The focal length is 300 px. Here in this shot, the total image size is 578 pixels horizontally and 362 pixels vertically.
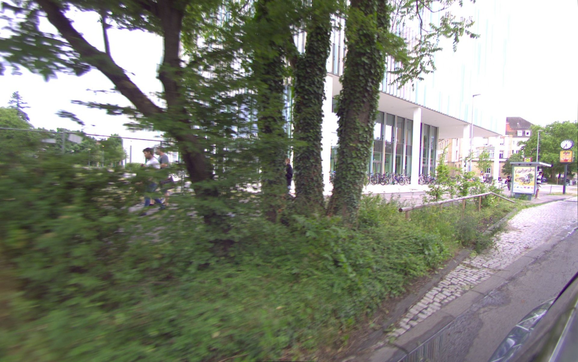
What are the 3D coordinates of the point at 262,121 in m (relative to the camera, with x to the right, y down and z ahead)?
(-0.32, -0.76, 4.19)

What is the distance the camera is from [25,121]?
98.7 inches

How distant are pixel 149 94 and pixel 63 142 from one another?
1.04m

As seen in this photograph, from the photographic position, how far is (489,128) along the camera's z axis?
45343 millimetres

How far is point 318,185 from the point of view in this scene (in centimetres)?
524

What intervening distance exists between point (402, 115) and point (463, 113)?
7.84 meters

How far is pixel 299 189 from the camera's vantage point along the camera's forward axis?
532 cm

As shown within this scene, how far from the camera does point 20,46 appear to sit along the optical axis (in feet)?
6.41

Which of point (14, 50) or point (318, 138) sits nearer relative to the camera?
point (14, 50)

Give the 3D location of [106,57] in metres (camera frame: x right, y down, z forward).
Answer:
(-1.23, -0.79, 2.04)

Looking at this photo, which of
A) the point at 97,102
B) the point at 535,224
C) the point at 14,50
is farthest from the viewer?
the point at 535,224

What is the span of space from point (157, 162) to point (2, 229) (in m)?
2.08

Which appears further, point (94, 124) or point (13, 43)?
point (94, 124)

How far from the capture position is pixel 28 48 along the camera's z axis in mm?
1980

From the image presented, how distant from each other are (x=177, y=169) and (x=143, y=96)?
0.80m

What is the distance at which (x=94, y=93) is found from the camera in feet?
9.20

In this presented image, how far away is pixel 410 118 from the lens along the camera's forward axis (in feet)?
128

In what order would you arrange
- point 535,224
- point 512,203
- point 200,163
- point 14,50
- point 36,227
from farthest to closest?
1. point 512,203
2. point 535,224
3. point 200,163
4. point 36,227
5. point 14,50

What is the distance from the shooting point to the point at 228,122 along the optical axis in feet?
11.3

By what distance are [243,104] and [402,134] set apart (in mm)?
38428

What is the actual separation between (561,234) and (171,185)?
1045 cm

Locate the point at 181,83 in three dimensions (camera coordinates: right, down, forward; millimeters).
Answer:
(-861, -754, 2484)

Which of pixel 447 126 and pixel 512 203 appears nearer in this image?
pixel 512 203
